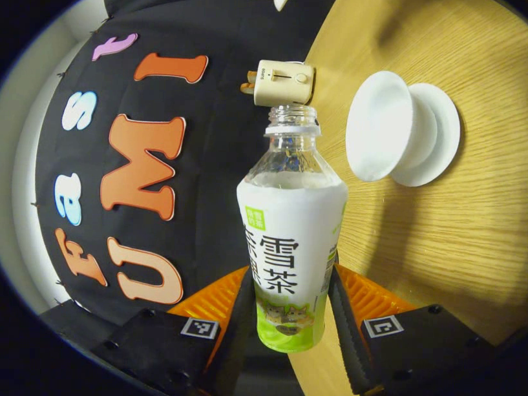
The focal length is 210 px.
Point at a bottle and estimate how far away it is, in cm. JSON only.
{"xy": [292, 192], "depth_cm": 8.5}
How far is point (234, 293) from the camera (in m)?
0.099
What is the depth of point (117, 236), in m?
0.465
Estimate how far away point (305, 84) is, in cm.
49.0
